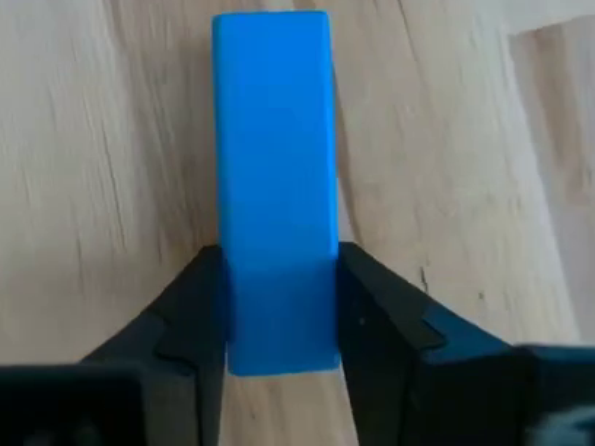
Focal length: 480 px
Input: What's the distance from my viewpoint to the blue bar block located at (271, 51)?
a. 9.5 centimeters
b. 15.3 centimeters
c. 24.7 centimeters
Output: a.
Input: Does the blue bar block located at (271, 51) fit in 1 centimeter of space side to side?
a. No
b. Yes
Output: a.
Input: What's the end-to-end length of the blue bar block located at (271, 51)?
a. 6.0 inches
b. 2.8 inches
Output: b.
